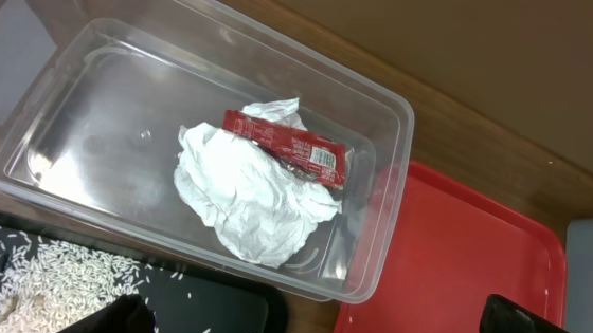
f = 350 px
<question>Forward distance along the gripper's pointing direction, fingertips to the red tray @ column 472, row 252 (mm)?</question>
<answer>~275 millimeters</answer>
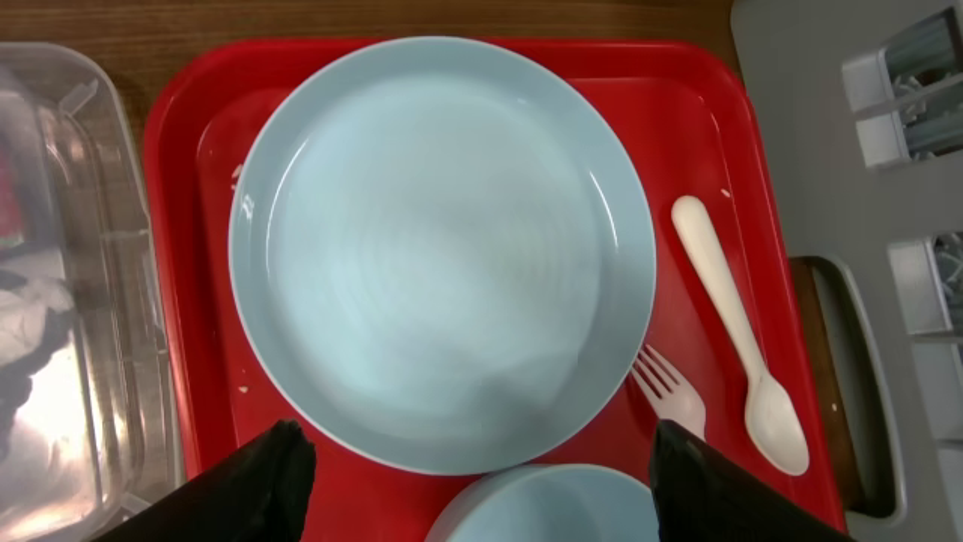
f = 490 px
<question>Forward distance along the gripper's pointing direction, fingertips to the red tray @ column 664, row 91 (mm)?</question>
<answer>~217 millimeters</answer>
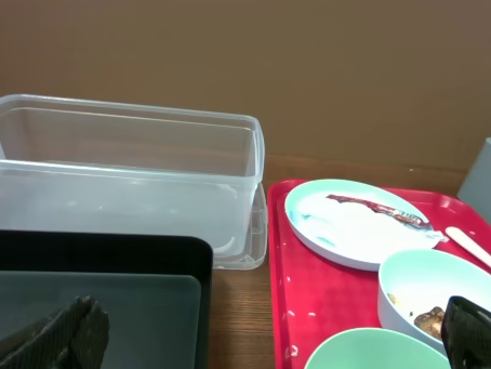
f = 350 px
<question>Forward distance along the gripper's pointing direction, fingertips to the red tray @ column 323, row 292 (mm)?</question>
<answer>~193 millimeters</answer>
